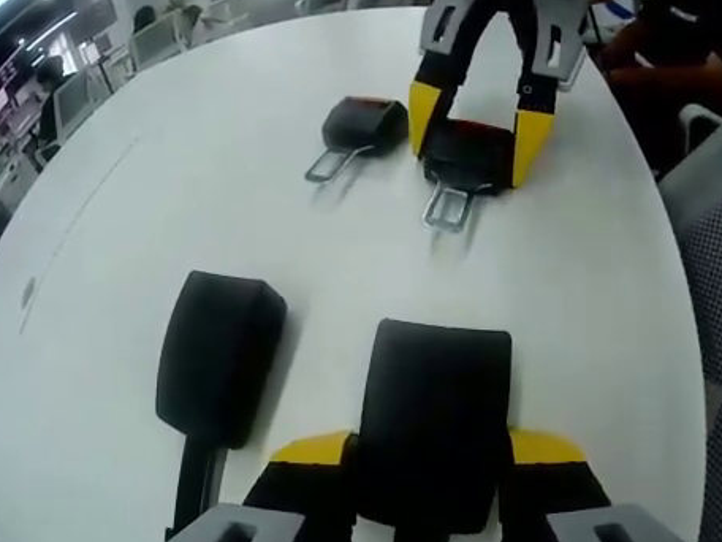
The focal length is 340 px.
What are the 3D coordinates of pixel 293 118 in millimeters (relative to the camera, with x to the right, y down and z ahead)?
(-64, -133, 272)

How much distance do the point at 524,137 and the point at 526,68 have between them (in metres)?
0.043

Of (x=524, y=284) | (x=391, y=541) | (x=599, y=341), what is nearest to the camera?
(x=391, y=541)

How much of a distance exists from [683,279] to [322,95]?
1.068 feet

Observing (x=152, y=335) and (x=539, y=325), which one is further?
(x=152, y=335)

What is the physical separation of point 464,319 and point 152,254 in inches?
8.41

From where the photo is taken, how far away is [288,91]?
0.312 metres

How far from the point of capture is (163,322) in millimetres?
176

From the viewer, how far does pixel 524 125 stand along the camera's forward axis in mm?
156

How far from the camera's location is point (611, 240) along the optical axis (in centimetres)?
15.0

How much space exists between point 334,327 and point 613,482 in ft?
0.474

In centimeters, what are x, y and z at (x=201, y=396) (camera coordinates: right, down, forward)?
(-6.7, 5.0, 12.0)

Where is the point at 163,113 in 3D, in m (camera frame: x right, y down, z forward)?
(-0.289, -0.215, 0.377)

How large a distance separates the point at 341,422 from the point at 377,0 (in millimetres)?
2763

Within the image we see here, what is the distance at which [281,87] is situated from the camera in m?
0.321

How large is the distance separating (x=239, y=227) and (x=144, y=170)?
0.192 metres

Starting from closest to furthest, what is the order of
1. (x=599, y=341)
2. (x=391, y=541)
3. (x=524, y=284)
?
(x=391, y=541)
(x=599, y=341)
(x=524, y=284)

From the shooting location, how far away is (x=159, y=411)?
0.399 feet

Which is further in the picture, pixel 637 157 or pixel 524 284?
pixel 637 157

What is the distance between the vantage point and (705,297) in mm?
122

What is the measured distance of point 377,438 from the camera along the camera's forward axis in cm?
9.4

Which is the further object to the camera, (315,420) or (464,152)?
(464,152)

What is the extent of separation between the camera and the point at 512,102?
0.240 metres
